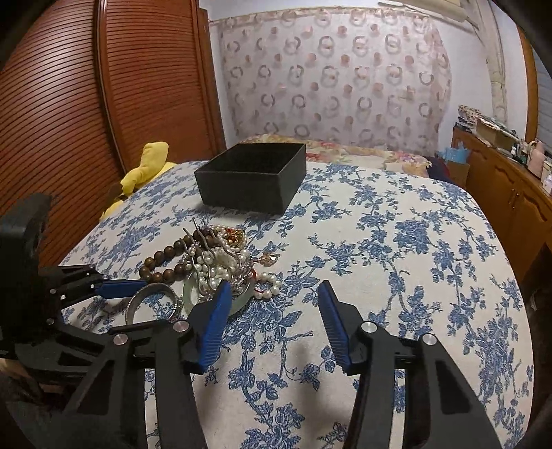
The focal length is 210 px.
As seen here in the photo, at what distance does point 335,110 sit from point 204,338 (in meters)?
2.171

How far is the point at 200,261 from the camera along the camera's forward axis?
19.7 centimetres

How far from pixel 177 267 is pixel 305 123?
6.971 feet

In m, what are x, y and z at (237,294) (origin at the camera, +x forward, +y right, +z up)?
(0.163, -0.030, -0.049)

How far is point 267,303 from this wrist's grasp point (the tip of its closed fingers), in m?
0.050

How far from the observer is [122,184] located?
1.779 ft

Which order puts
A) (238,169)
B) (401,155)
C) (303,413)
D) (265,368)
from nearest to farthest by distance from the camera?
(303,413)
(265,368)
(238,169)
(401,155)

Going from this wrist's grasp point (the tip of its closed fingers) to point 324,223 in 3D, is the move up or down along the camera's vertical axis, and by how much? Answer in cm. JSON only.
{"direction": "up", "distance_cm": 4.8}

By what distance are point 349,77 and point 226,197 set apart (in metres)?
1.998

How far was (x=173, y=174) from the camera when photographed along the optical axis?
0.446m

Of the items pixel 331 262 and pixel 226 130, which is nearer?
pixel 331 262

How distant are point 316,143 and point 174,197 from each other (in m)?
1.259

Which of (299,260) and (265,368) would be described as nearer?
(265,368)

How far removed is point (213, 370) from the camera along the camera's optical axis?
12.9cm

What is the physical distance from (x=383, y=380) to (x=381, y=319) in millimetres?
114

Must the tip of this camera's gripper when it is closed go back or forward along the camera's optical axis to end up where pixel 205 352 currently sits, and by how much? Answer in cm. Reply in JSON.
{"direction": "back", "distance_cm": 6.4}

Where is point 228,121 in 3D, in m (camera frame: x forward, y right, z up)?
(2.124, -0.525, 1.259)

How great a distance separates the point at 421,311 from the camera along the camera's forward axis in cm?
14.2

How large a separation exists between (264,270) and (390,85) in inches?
83.56

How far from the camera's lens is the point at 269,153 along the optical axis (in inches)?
13.67

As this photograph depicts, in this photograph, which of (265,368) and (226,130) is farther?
(226,130)

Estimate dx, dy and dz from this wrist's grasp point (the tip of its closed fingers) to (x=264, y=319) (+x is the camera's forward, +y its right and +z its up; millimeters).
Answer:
(33, -9, -33)

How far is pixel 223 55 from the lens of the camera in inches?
64.97

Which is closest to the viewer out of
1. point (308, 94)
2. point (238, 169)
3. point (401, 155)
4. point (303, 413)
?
point (303, 413)

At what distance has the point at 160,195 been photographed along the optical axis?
1.207 feet

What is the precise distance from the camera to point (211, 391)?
0.115 metres

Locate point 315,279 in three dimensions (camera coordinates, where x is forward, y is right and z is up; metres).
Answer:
(0.187, 0.036, -0.042)
